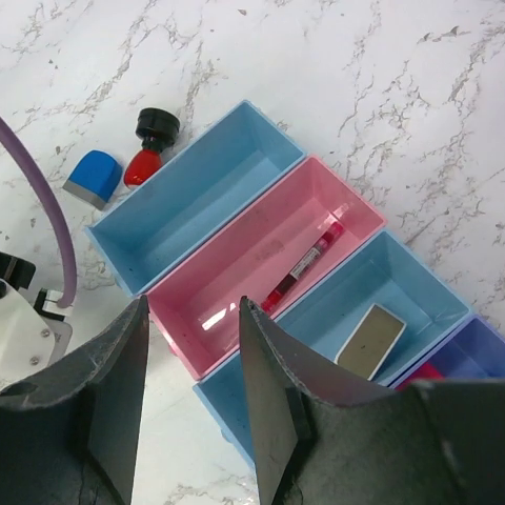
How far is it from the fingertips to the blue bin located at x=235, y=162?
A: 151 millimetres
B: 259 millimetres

B: 259 millimetres

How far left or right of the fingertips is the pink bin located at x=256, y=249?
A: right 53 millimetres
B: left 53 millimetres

A: right 53 millimetres

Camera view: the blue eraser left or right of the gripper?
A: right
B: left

B: left

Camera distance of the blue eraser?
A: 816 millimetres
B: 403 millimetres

B: 403 millimetres

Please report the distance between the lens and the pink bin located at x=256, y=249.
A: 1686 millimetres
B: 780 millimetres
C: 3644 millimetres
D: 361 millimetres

D: 361 millimetres

